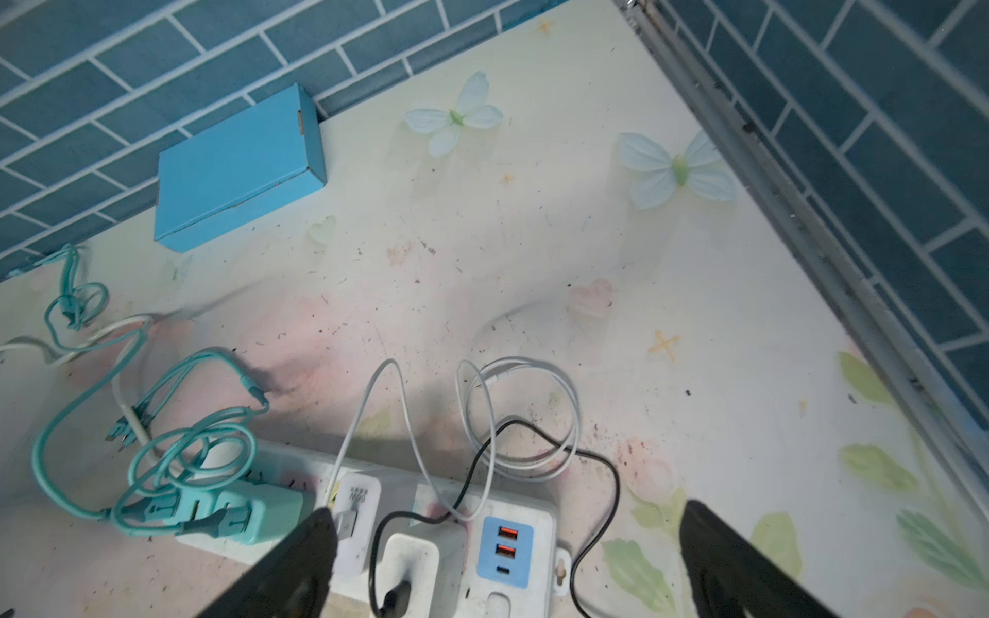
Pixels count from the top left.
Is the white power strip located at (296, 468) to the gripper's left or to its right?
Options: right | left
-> left
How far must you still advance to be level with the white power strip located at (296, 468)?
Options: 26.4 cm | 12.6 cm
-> 12.6 cm
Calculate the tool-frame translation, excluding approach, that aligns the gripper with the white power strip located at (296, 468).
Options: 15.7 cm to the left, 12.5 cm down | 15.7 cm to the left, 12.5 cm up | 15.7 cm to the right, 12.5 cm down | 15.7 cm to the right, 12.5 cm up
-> 15.7 cm to the left, 12.5 cm down
